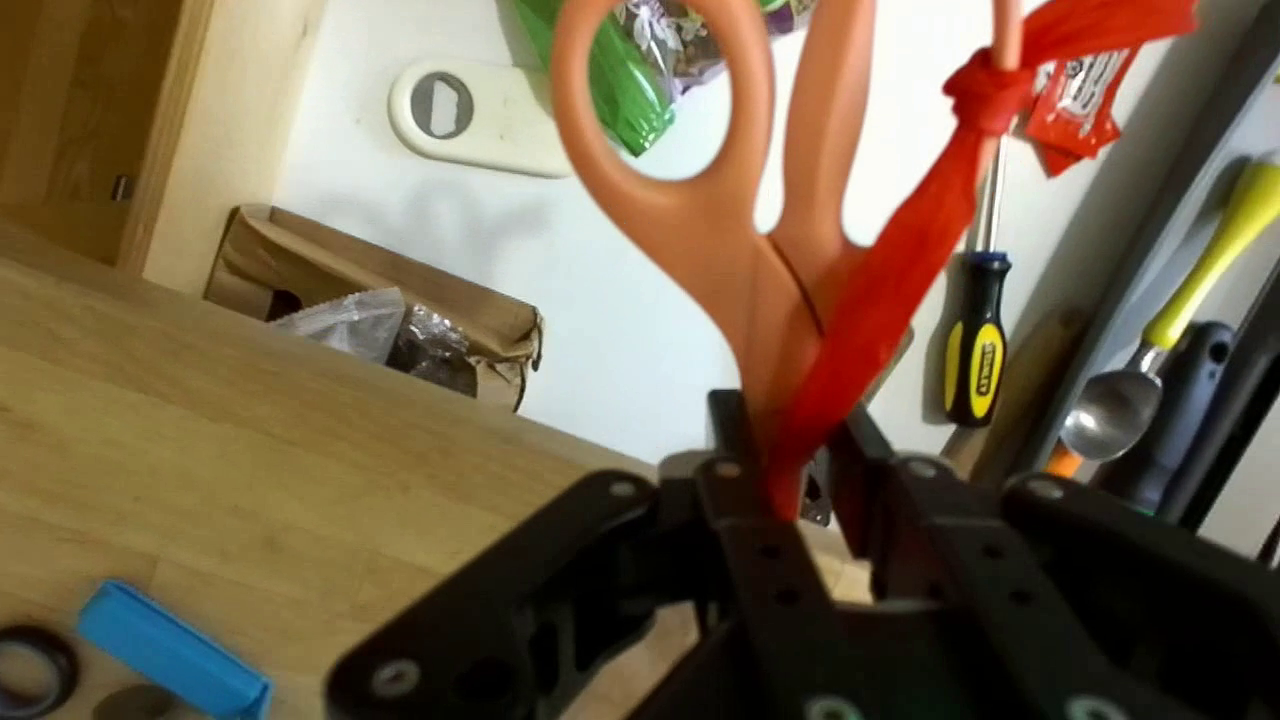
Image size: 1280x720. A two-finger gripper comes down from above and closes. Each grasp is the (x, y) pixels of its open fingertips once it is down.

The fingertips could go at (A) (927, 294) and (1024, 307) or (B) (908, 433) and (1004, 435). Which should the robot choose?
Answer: A

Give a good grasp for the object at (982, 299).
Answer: [[927, 334], [1011, 335]]

